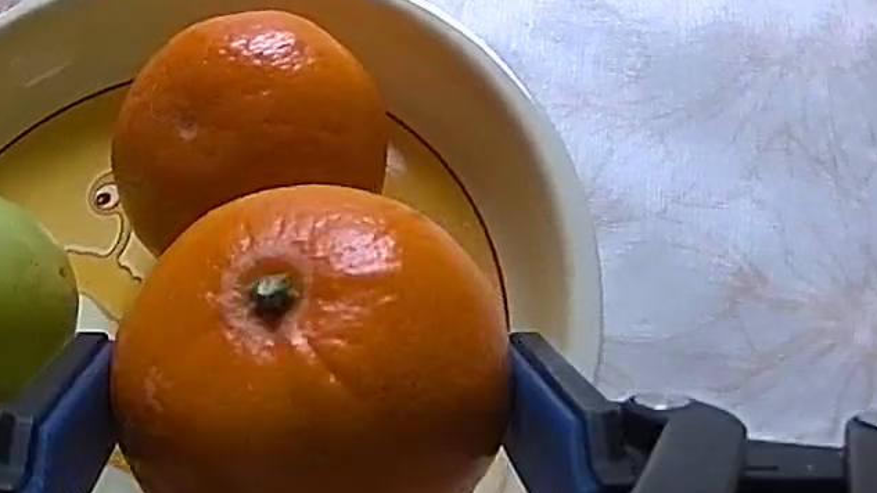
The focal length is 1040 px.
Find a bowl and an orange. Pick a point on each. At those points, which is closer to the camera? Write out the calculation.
Bowl: at (11, 111), depth ≈ 28.1 cm
Orange: at (312, 360), depth ≈ 11.3 cm
Depths: 11.3 < 28.1
Closer: orange
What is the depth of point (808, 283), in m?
0.217
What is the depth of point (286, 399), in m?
0.112
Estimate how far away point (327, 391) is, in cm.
11.2
